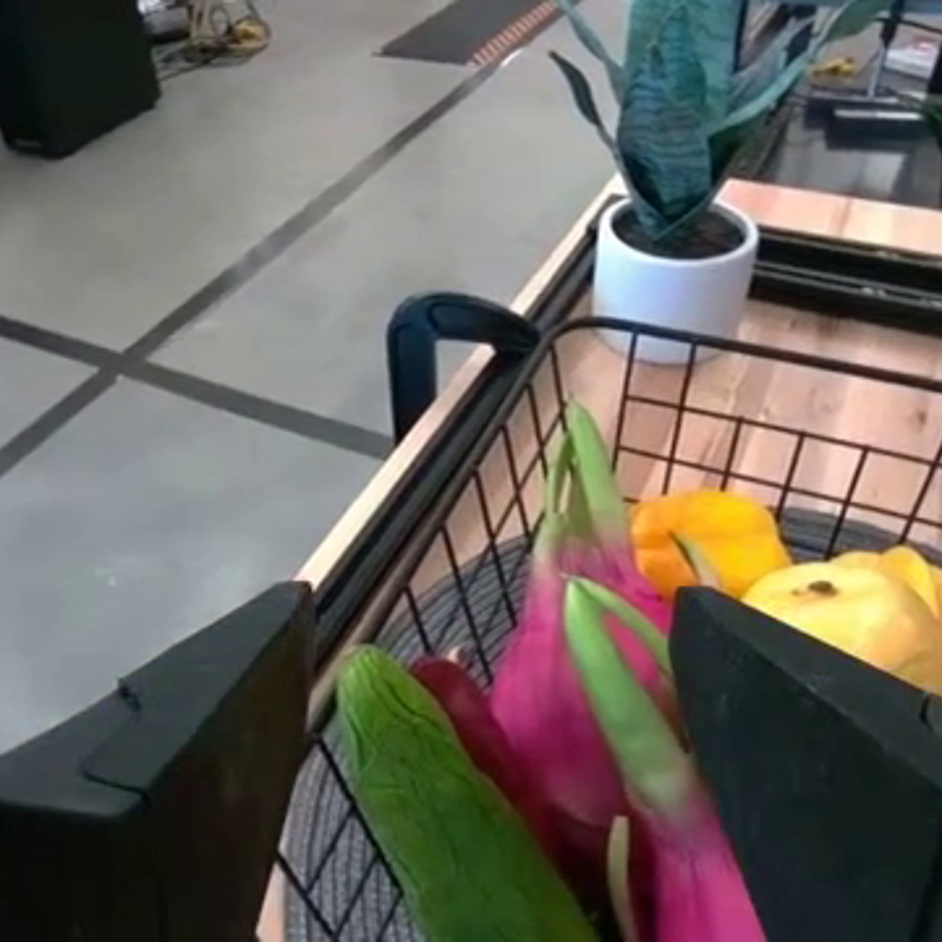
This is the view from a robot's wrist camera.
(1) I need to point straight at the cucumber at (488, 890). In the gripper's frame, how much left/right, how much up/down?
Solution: Right 0.2 inches; down 5.1 inches.
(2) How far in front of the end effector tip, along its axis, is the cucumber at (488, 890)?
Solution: Approx. 3.2 inches.
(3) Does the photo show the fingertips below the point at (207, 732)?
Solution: No.
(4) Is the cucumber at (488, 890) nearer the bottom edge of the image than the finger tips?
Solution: Yes.
